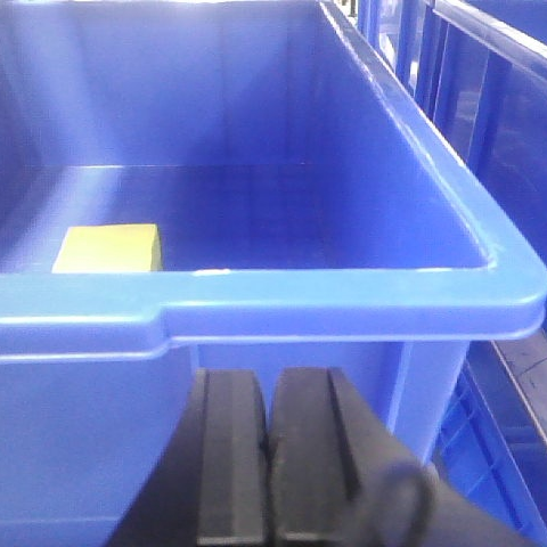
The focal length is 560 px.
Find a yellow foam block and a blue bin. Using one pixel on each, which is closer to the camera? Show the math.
Yellow foam block: at (107, 247), depth ≈ 37.0 cm
Blue bin: at (246, 301), depth ≈ 16.2 cm
Depths: 16.2 < 37.0
Answer: blue bin
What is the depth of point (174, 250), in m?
0.465
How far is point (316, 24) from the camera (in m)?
0.516
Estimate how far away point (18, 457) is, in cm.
21.3
